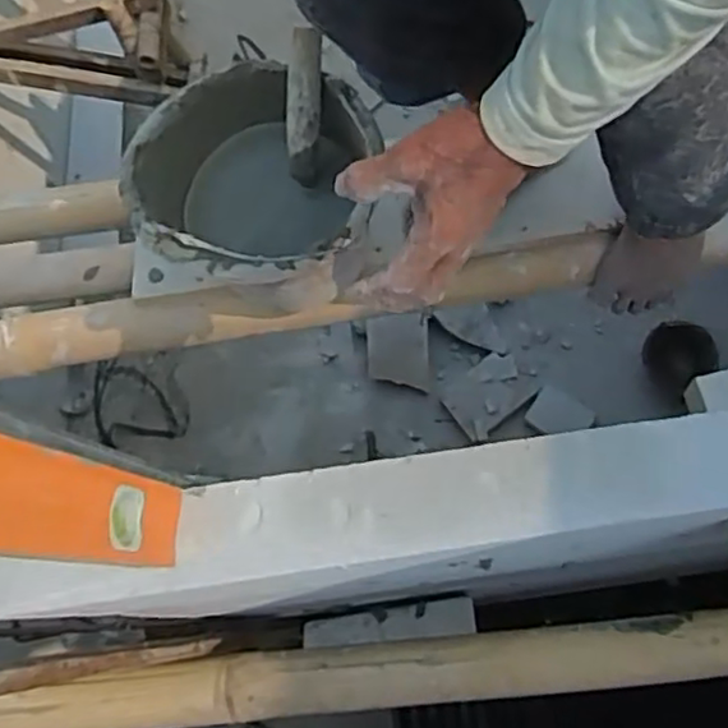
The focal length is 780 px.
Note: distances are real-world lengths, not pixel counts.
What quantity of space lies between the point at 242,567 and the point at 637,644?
1.544 ft

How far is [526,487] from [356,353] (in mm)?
2295

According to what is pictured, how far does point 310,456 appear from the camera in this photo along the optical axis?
2.802 metres

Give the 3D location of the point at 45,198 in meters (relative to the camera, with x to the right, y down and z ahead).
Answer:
(-0.391, -0.212, 1.045)

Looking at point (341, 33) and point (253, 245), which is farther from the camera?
point (253, 245)

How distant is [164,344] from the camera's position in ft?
3.059

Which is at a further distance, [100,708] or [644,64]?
[100,708]

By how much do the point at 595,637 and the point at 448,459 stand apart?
0.374m

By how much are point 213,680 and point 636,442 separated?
556 mm

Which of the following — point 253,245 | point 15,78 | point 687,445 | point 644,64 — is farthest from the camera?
point 15,78

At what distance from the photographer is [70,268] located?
3.296 ft

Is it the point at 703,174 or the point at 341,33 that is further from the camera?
the point at 341,33

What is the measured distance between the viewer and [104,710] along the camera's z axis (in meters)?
0.923

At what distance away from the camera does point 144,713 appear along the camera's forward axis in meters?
0.919

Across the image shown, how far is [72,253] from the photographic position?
3.341ft

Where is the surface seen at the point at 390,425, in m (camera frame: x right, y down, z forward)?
(0.105, 0.210, 2.761)

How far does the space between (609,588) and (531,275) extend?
0.787 meters

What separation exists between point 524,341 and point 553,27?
94.76 inches

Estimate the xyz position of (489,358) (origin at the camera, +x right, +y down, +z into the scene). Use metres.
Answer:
(0.455, -0.024, 2.732)

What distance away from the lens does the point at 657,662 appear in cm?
83.3

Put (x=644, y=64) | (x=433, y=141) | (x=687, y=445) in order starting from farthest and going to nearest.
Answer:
(x=687, y=445) > (x=433, y=141) > (x=644, y=64)

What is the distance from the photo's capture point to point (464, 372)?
8.895 ft

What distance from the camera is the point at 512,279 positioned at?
32.95 inches
